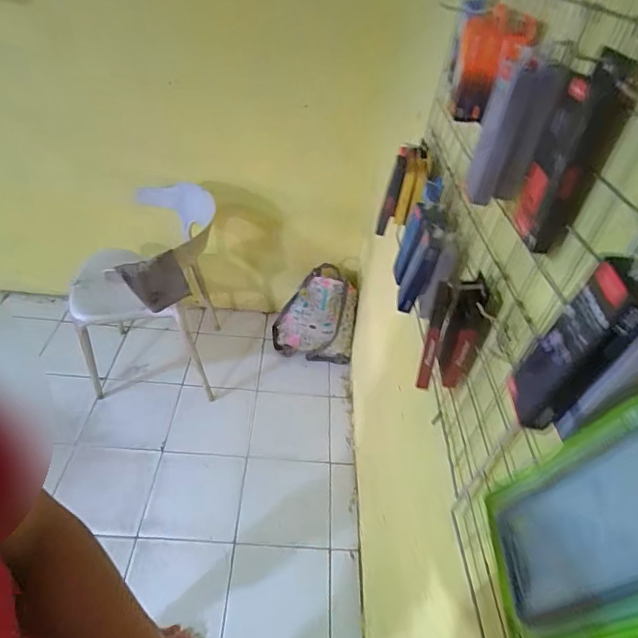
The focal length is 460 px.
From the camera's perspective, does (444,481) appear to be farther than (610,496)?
Yes

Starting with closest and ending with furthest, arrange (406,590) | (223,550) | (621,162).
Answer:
(621,162)
(406,590)
(223,550)

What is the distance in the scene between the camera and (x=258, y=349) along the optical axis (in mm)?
1970

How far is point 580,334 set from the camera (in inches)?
12.91

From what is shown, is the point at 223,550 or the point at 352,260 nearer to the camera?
the point at 223,550

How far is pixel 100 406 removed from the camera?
1.673 metres

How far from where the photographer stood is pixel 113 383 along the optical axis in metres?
1.734

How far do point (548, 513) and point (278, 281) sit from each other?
1.747 metres

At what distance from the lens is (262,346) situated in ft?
6.496

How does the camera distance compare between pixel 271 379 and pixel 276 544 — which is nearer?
pixel 276 544

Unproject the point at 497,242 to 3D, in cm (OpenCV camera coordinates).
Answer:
(24.3, -10.5, 62.0)

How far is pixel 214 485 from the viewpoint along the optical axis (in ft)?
5.081

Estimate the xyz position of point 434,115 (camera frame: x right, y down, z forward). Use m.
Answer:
(0.285, -0.503, 1.128)

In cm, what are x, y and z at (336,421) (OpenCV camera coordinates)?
(6.9, 40.3, 178.6)

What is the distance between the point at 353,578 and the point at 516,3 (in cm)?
144.6

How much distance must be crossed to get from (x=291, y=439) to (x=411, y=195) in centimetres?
108.1

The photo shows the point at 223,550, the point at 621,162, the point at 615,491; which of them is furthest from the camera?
the point at 223,550

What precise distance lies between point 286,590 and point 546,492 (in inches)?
49.53

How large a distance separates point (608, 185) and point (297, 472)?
1.417 meters

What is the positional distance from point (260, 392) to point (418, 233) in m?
1.207

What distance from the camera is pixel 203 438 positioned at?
1.657 meters

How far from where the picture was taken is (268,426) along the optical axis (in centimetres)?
174.4

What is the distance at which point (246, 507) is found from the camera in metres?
1.507
